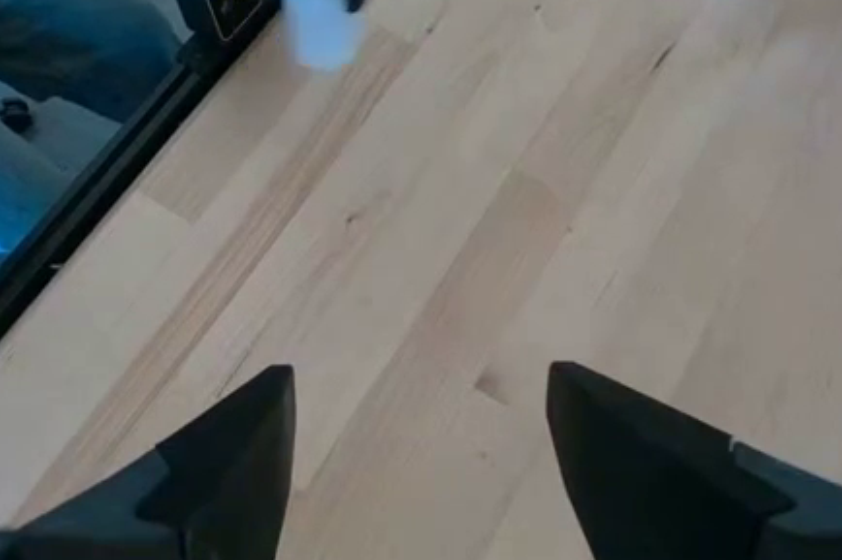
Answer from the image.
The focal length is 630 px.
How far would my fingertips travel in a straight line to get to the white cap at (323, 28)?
Around 224 millimeters to the white cap at (323, 28).
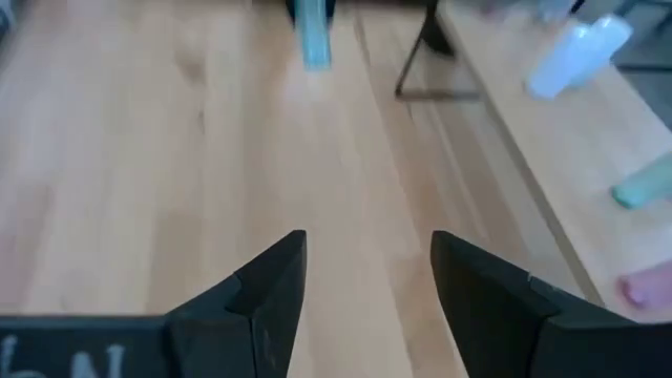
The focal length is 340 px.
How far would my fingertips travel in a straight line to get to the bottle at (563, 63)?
Around 306 millimeters to the bottle at (563, 63).
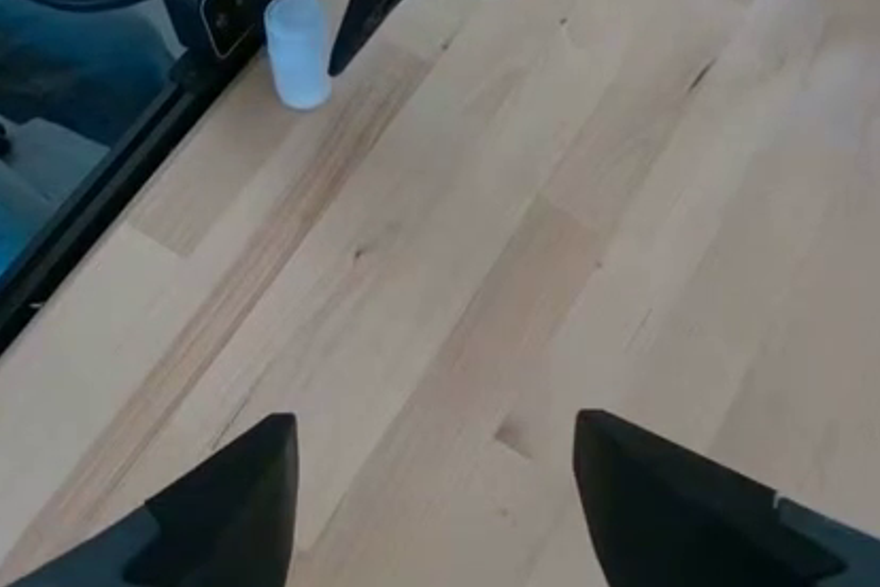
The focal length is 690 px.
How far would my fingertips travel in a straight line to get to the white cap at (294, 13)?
Around 309 millimeters to the white cap at (294, 13).
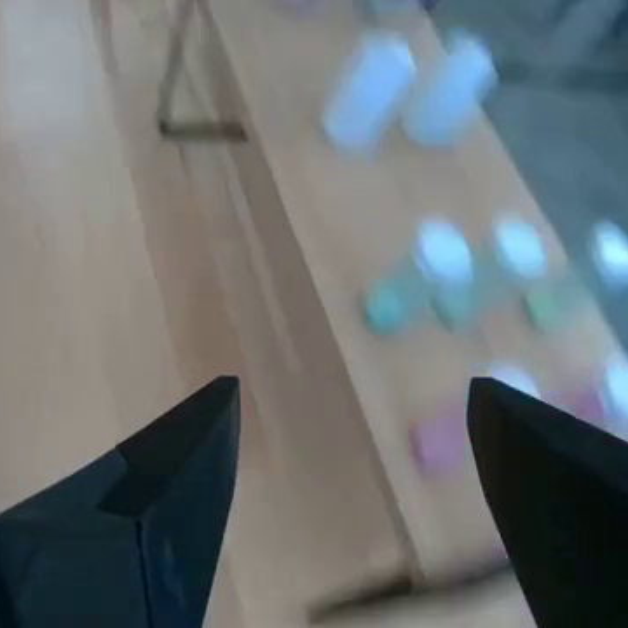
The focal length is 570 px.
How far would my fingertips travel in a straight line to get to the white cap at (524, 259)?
Around 188 millimeters to the white cap at (524, 259).
